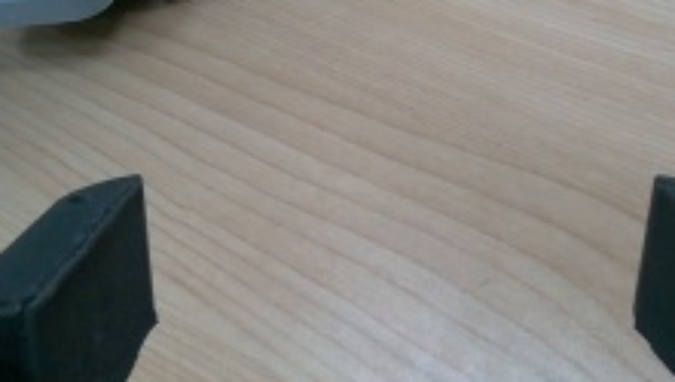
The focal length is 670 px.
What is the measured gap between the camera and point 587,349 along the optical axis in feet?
0.50

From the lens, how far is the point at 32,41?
10.54 inches

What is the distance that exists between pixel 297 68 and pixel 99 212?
0.15 metres

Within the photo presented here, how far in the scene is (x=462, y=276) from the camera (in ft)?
0.55

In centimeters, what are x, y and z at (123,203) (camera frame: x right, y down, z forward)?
(-2.9, 0.2, 9.0)

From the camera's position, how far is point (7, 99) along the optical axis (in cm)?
24.6

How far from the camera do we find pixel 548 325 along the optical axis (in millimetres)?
156

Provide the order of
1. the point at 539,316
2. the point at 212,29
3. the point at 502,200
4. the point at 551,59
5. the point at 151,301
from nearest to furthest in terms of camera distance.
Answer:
the point at 151,301
the point at 539,316
the point at 502,200
the point at 551,59
the point at 212,29

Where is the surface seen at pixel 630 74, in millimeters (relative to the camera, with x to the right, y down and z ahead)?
(89, -35, 201)

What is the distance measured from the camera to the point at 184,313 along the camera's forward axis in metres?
0.17

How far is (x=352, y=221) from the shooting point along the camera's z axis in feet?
0.60

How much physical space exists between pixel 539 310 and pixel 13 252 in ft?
0.40

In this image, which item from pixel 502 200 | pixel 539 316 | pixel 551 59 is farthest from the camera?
pixel 551 59

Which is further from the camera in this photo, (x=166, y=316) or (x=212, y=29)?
(x=212, y=29)

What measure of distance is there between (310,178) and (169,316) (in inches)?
2.19

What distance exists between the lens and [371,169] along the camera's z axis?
19.5 cm

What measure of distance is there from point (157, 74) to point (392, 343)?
137 mm

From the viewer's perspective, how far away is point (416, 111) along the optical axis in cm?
20.6

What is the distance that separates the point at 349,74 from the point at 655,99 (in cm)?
9.4

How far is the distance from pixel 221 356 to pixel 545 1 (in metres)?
0.16

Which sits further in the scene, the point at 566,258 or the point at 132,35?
the point at 132,35

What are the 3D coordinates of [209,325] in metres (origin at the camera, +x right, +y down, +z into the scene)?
(-0.033, 0.034, 0.171)

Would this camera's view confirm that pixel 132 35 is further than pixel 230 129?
Yes
